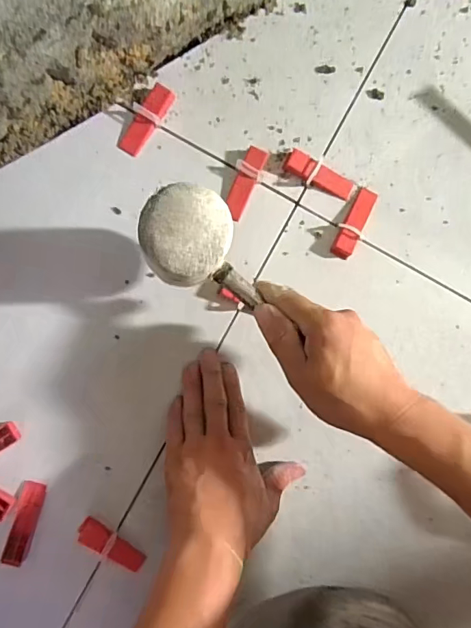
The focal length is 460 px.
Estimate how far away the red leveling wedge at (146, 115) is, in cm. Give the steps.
Edge pixels: (167, 87), (122, 151)
Actual size ≈ 7.7 cm
Apparent size = √((167 - 122)² + (151 - 87)²) = 78 px
Depth = focal length × actual size / apparent size = 460 × 7.7 / 78 = 45.4 cm
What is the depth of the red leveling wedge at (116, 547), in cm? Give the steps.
Edge pixels: (79, 526), (143, 563)
Actual size ≈ 7.0 cm
Apparent size = √((143 - 79)² + (563 - 526)²) = 74 px
Depth = focal length × actual size / apparent size = 460 × 7.0 / 74 = 43.5 cm
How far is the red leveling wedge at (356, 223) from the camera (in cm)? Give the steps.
Edge pixels: (368, 189), (338, 257)
Actual size ≈ 7.5 cm
Apparent size = √((368 - 338)² + (257 - 189)²) = 74 px
Depth = focal length × actual size / apparent size = 460 × 7.5 / 74 = 46.6 cm
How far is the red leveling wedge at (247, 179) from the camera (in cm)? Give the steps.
Edge pixels: (264, 150), (233, 219)
Actual size ≈ 7.6 cm
Apparent size = √((264 - 233)² + (219 - 150)²) = 76 px
Depth = focal length × actual size / apparent size = 460 × 7.6 / 76 = 46.0 cm
